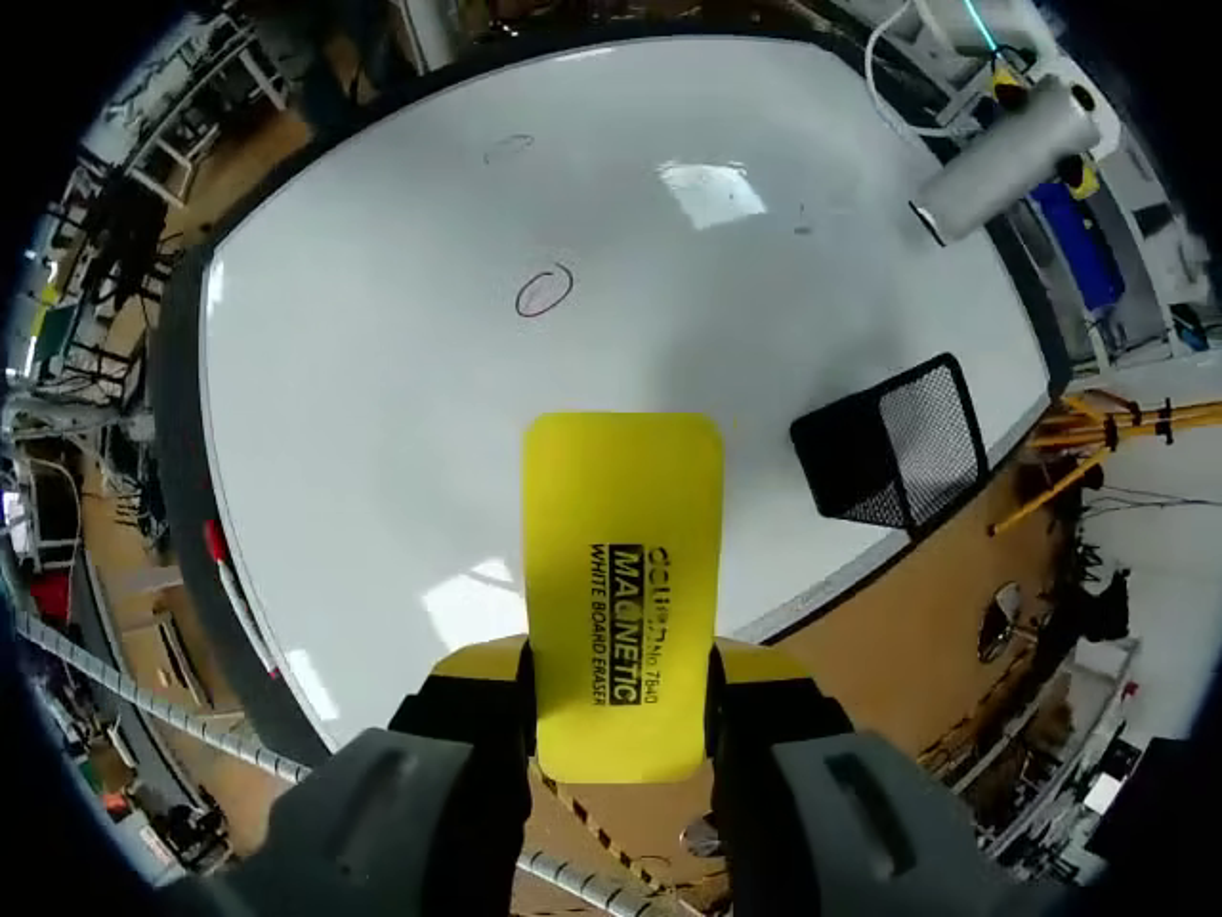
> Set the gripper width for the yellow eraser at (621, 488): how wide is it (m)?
0.046 m or so.
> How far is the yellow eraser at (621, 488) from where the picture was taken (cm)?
9.2 cm or so.
